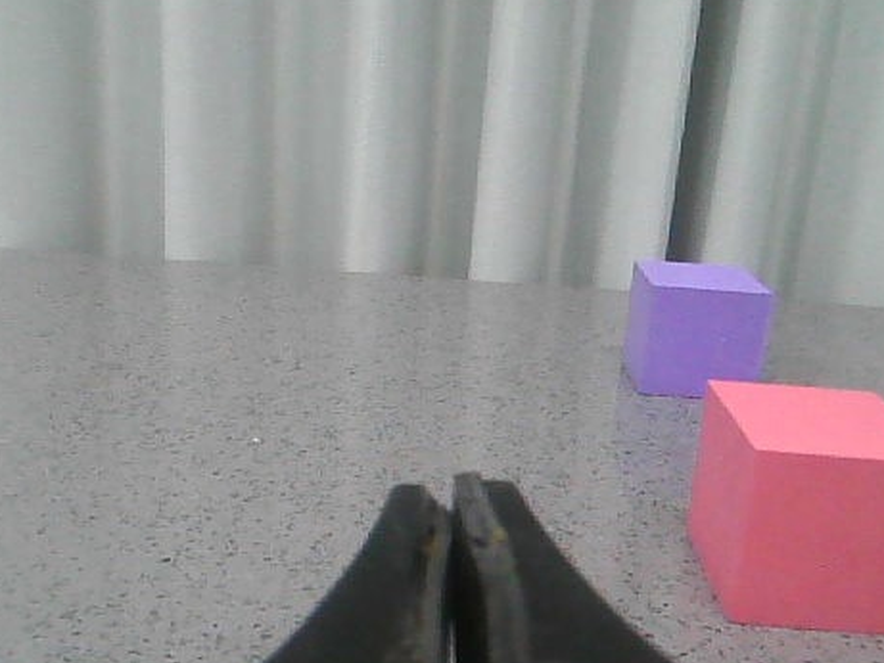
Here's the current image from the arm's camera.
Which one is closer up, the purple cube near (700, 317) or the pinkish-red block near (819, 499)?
pinkish-red block
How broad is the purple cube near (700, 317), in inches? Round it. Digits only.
3
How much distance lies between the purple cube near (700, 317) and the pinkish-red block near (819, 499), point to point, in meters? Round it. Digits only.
0.20
